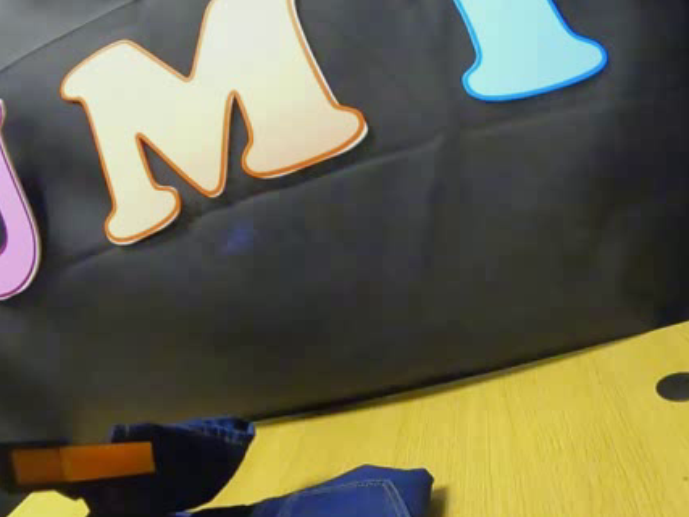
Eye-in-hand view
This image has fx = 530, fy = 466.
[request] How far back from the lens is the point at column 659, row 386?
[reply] about 43.7 cm
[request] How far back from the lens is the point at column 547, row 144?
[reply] about 53.2 cm
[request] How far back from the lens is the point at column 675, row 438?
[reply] about 35.4 cm
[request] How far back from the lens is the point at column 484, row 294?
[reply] about 58.8 cm
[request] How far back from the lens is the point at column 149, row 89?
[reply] about 62.2 cm
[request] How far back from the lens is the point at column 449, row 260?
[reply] about 58.6 cm
